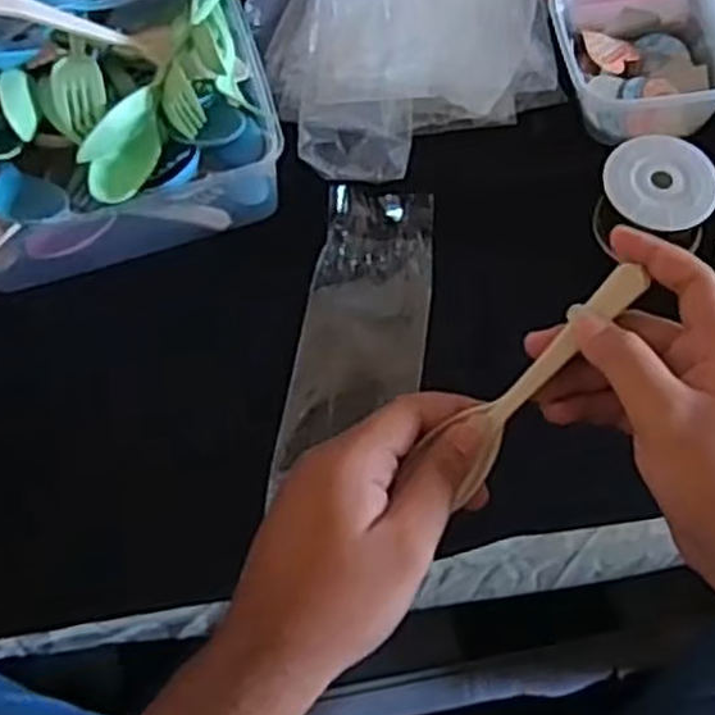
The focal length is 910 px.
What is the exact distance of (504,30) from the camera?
1.915 feet

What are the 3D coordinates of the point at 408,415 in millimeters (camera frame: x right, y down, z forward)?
(23, 24, 392)

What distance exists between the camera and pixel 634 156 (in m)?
0.518

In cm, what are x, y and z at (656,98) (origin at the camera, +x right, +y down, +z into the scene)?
(19.5, -16.9, 56.3)

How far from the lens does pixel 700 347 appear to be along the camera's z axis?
375 millimetres

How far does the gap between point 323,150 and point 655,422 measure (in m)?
0.282

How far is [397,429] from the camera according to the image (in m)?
0.388

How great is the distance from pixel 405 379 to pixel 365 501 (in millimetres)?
159

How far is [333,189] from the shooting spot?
54.8 cm

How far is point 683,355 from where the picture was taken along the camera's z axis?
1.255 ft

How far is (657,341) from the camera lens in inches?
15.73

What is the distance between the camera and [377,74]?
1.930ft

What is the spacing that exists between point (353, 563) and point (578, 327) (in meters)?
0.137

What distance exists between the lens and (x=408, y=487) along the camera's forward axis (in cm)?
38.4

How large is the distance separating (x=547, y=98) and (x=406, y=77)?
96 millimetres

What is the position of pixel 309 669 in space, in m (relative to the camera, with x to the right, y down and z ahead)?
(-0.015, 0.113, 0.357)
